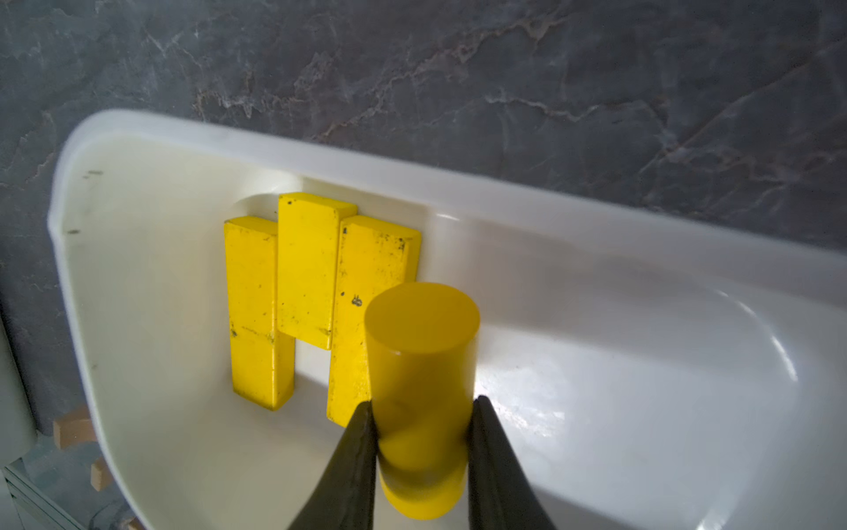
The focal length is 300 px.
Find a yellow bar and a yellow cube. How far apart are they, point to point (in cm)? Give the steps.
Yellow bar: pixel (260, 346), depth ≈ 14.5 cm
Yellow cube: pixel (310, 214), depth ≈ 11.8 cm
Offset across the image ≈ 6.6 cm
Depth offset = 14.5 - 11.8 = 2.7 cm
Total distance = √(offset across the image² + depth offset²) = √(6.6² + 2.7²) = 7.1 cm
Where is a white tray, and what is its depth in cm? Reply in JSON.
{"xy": [663, 372], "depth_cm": 10.1}
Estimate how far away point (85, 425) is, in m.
0.249
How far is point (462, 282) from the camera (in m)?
0.119
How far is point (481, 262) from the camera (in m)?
0.114
